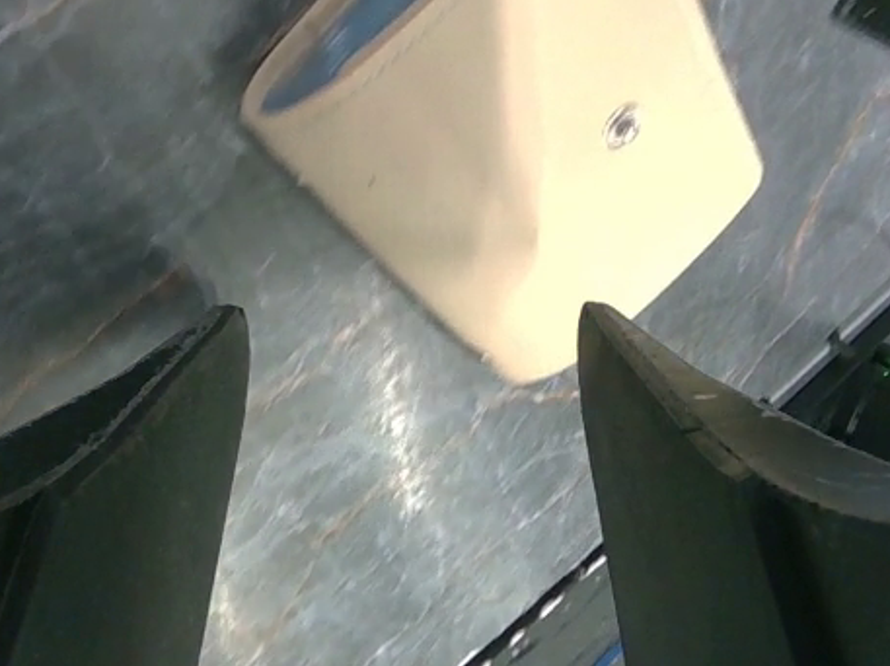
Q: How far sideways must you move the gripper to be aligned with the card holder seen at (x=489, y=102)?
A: For the fingers to line up with the card holder seen at (x=489, y=102), the hand should shift 1.4 centimetres to the right.
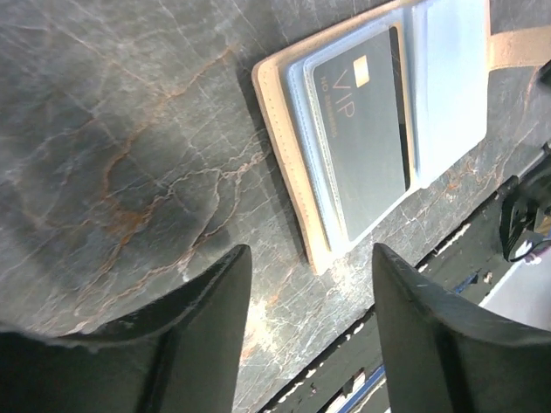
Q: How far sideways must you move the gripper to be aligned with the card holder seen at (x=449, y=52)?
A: For the fingers to line up with the card holder seen at (x=449, y=52), the hand should shift 7.2 centimetres to the right.
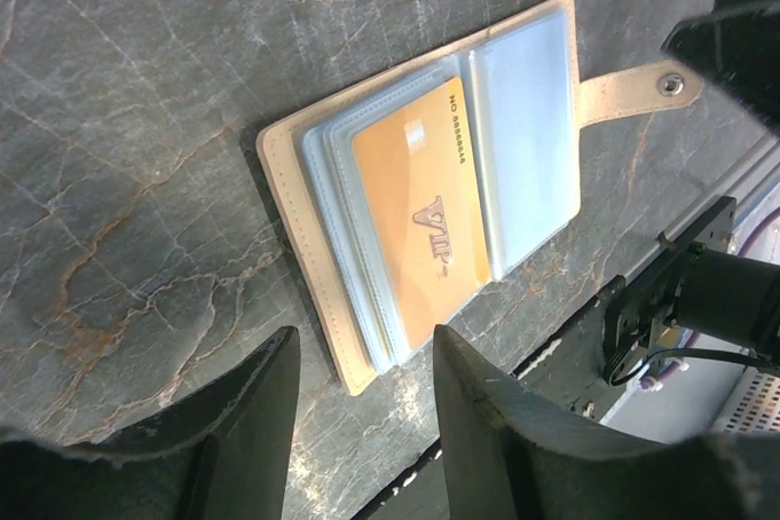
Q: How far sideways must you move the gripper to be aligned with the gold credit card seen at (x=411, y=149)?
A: For the fingers to line up with the gold credit card seen at (x=411, y=149), the hand should shift 1.6 centimetres to the right.
